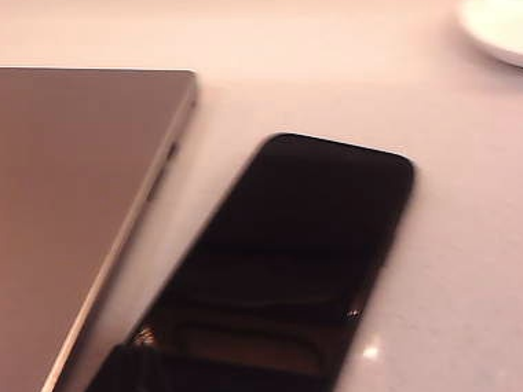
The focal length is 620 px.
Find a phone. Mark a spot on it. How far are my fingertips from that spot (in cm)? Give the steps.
Where the fingertips would meet: pixel (136, 374), depth: about 9.6 cm
Phone: pixel (249, 326), depth: about 24.5 cm
Ahead = object depth - fingertip depth = 24.5 - 9.6 = 14.9 cm
Right of the fingertips: about 3.0 cm
Down from the fingertips: about 3.9 cm
Total distance = sqrt(ahead^2 + right^2 + down^2) = sqrt(14.9^2 + 3.0^2 + 3.9^2) = 15.7 cm
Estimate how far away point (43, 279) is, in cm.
26.4
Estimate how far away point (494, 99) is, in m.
0.348
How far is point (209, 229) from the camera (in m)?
0.289
